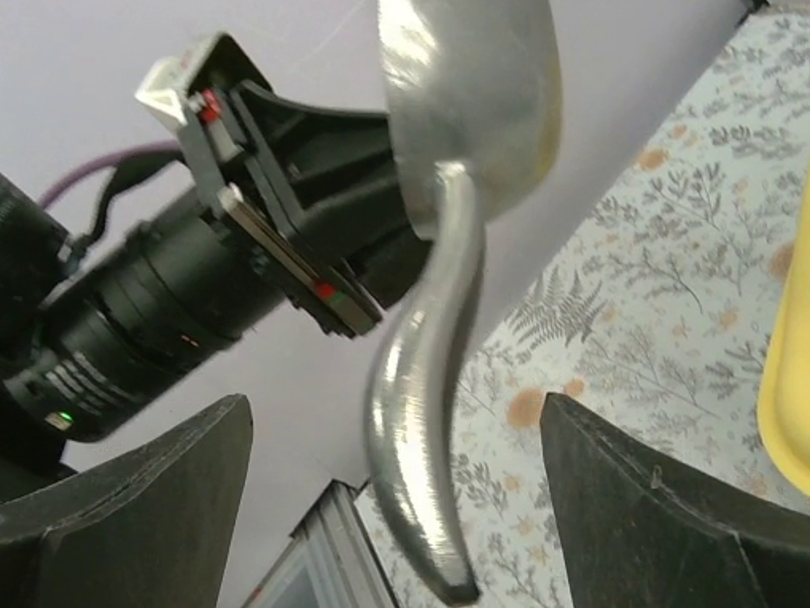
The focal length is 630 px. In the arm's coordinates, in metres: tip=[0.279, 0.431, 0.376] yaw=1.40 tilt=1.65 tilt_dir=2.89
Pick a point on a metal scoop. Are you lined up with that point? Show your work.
Metal scoop: pixel (467, 19)
Going straight down, the gripper lands: below the image
Offset right in the image: about 0.062 m
Offset up in the image: about 0.054 m
Image right, in the arm's axes = (cos(yaw), sin(yaw)) = (cos(1.40), sin(1.40)) = (0.170, 0.985)
Image up, in the arm's axes = (-sin(yaw), cos(yaw)) = (-0.985, 0.170)
Move = offset right * image right + offset up * image up = 0.062 * (0.170, 0.985) + 0.054 * (-0.985, 0.170) = (-0.043, 0.070) m
New position = tip + move = (0.279, 0.431) + (-0.043, 0.070) = (0.236, 0.501) m
Distance to move = sqrt((-0.043)^2 + 0.070^2) = 0.082 m
Lined up (within 0.02 m)? 0.082 >= 0.02, so no
